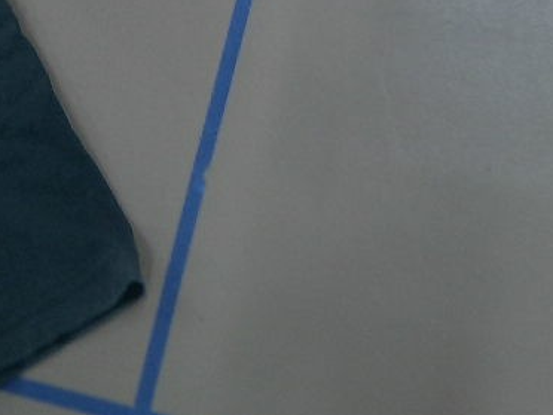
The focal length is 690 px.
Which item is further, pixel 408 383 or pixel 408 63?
pixel 408 63

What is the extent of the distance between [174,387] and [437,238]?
161 mm

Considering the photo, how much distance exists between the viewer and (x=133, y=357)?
0.388m

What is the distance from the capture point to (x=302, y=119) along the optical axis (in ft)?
1.256

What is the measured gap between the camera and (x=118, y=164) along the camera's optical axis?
1.334 feet

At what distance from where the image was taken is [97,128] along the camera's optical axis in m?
0.413

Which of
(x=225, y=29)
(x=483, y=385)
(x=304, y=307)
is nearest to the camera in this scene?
(x=483, y=385)

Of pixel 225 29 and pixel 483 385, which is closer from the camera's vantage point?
pixel 483 385

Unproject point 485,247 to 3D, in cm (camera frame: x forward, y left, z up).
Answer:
(34.9, -10.8, -2.1)

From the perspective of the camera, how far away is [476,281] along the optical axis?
348 millimetres

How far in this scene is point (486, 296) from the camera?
34.6cm

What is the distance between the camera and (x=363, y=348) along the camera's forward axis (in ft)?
1.174

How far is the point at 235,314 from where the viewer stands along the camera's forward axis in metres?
0.377

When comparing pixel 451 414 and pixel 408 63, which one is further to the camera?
pixel 408 63

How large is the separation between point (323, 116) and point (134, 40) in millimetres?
125

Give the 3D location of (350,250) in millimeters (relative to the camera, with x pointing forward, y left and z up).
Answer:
(366, -39, -23)

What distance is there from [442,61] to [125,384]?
0.806 ft

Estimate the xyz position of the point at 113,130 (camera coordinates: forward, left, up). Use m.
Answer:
(0.410, 0.094, 0.045)

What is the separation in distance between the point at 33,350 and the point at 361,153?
212mm

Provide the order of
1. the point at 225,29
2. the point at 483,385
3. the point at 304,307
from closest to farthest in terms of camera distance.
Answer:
the point at 483,385
the point at 304,307
the point at 225,29

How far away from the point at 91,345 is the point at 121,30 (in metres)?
0.183

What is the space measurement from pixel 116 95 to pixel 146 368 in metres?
0.156

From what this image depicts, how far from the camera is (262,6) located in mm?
398
